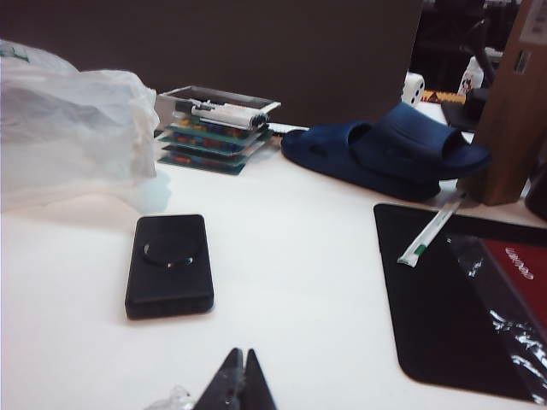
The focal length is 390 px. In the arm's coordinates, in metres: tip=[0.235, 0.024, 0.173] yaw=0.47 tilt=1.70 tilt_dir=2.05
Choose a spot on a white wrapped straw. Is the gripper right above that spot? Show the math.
White wrapped straw: pixel (429, 233)
Where the gripper would land: below the picture
Gap right in the picture ~ 0.196 m
Gap up in the picture ~ 0.337 m
Picture right, in the arm's axes = (cos(yaw), sin(yaw)) = (cos(0.47), sin(0.47)) = (0.892, 0.453)
Picture up, in the arm's axes = (-sin(yaw), cos(yaw)) = (-0.453, 0.892)
Move = gap right * picture right + gap up * picture up = 0.196 * (0.892, 0.453) + 0.337 * (-0.453, 0.892) = (0.022, 0.389) m
Target = tip + move = (0.235, 0.024) + (0.022, 0.389) = (0.257, 0.413) m
Distance to move = sqrt(0.022**2 + 0.389**2) = 0.390 m
Lined up (within 0.02 m)? 0.390 >= 0.02, so no
